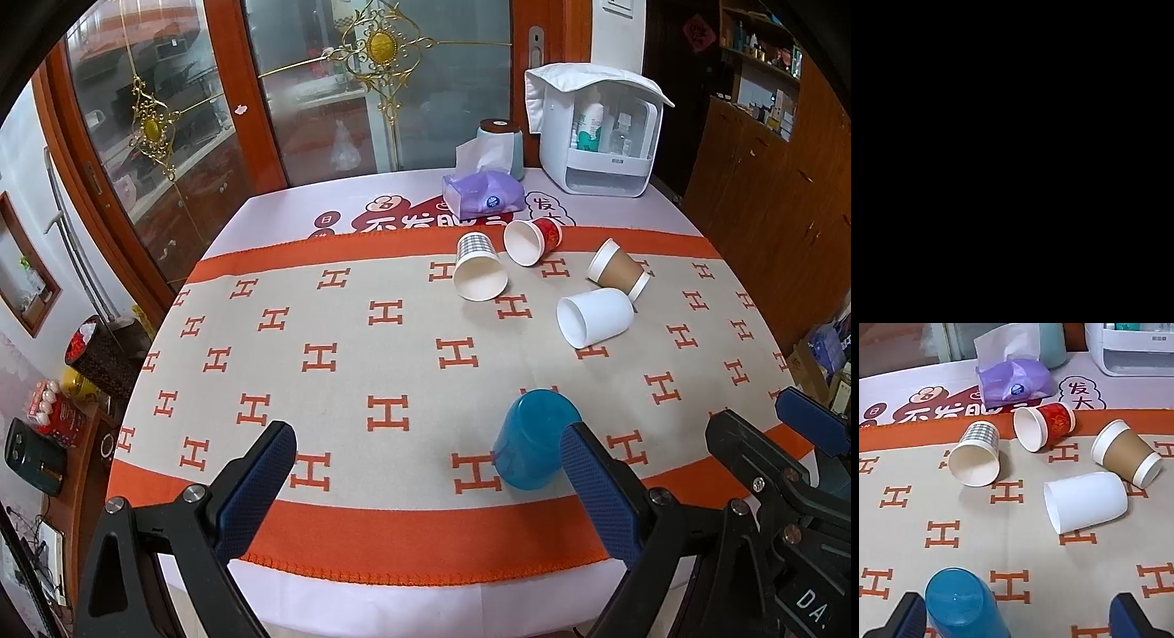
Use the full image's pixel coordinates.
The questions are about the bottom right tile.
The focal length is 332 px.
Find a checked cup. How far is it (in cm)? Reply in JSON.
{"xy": [975, 458], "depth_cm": 46.6}
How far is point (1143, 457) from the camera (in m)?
0.416
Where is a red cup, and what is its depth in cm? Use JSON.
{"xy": [1044, 423], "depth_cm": 47.9}
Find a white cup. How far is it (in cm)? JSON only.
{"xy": [1083, 502], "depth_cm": 38.3}
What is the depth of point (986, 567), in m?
0.395
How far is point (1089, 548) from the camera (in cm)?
39.8
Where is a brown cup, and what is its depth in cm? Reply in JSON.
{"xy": [1125, 451], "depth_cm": 42.7}
